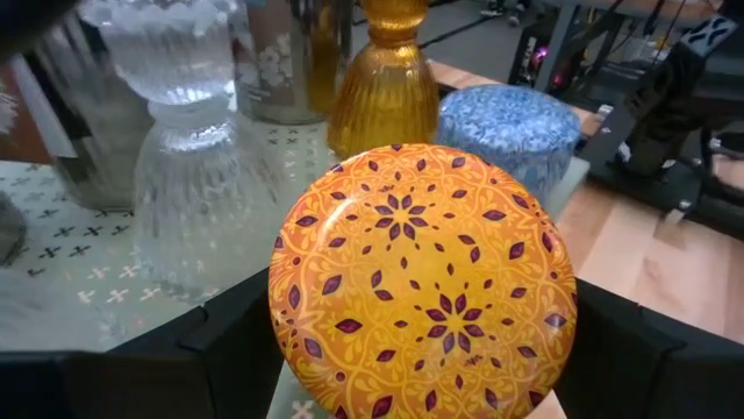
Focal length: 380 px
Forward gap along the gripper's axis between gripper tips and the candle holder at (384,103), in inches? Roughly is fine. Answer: 4
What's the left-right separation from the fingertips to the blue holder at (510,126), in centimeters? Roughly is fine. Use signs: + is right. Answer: +5
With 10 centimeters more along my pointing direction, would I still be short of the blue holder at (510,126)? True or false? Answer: false
